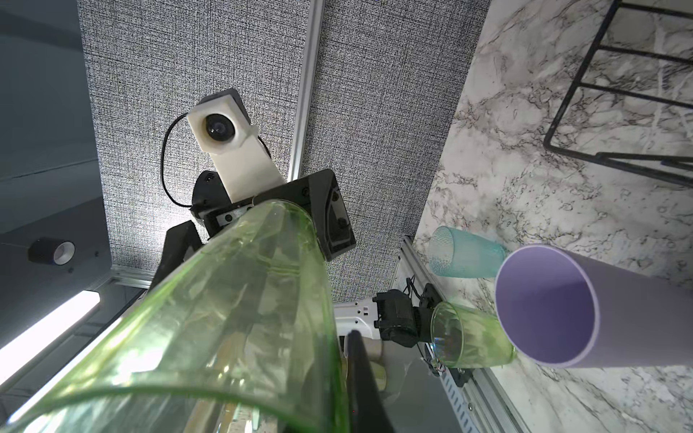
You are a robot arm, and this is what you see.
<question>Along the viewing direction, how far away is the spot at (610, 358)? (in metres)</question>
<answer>Looks like 0.166 meters.</answer>
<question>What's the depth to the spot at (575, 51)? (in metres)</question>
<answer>Its depth is about 0.328 meters.</answer>
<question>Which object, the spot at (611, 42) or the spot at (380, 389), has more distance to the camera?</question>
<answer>The spot at (380, 389), it's more distant.</answer>
